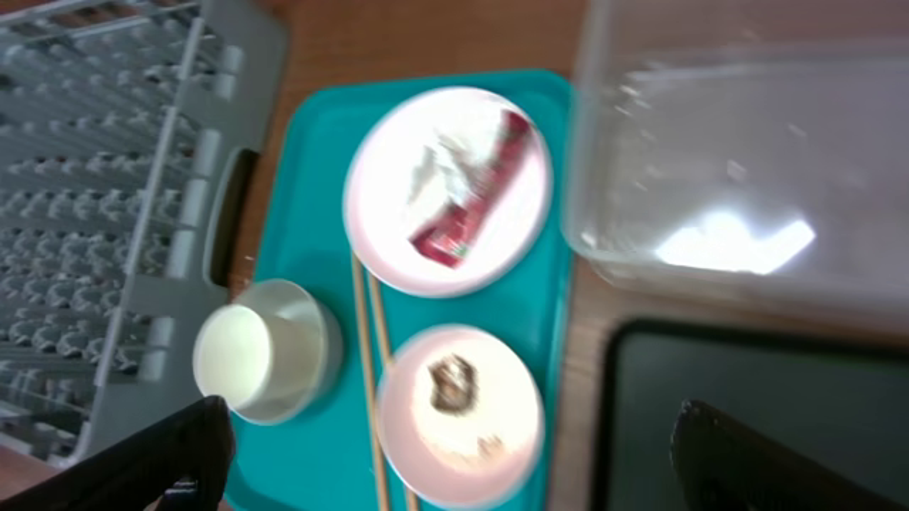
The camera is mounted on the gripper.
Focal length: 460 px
fingertip plane to the red wrapper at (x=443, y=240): 28.2 cm
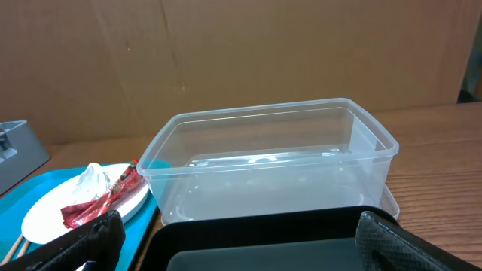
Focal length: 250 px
fingertip plane to the white tissue: 23.6 cm
